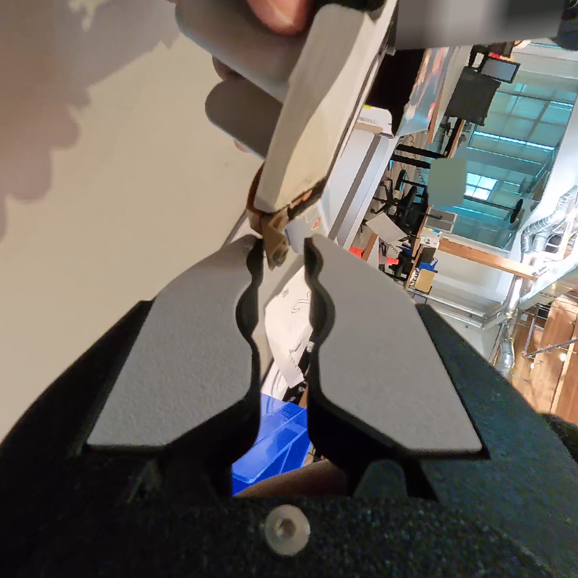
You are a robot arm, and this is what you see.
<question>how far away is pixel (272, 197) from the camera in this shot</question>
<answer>roughly 0.107m</answer>
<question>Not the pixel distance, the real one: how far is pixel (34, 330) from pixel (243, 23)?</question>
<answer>roughly 0.177m</answer>
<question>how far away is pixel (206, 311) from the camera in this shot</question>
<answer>roughly 0.091m</answer>
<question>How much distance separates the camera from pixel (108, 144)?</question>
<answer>roughly 0.191m</answer>
